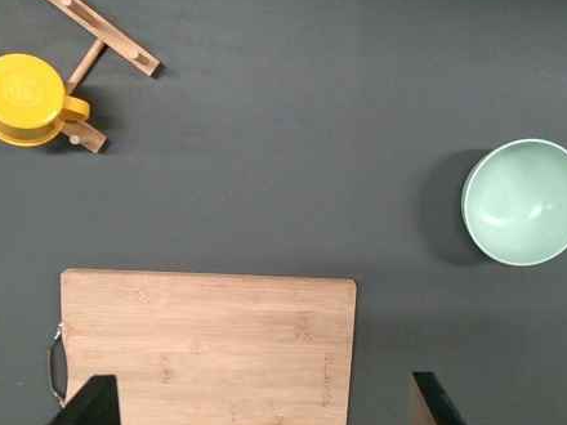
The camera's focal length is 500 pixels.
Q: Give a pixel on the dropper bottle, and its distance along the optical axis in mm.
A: I can't answer that: there isn't a dropper bottle in the photo.
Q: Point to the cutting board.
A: x=204, y=366
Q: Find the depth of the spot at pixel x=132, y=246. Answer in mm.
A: about 568 mm
